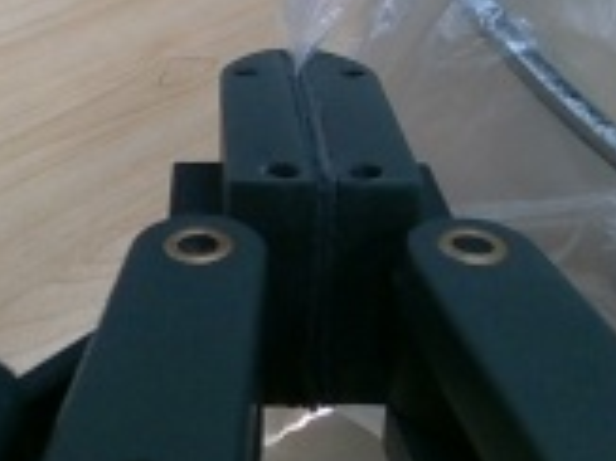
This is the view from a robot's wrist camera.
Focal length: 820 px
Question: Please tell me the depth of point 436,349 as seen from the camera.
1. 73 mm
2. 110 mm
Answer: 1

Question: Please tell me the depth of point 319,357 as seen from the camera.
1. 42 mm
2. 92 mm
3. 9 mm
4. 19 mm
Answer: 2

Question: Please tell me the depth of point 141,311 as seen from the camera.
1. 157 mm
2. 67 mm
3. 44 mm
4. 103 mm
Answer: 2

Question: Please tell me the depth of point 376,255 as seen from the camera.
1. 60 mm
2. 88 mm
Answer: 2

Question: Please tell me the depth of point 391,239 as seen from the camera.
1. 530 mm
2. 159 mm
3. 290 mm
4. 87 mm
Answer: 4

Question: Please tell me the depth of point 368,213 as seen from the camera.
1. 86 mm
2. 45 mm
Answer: 1

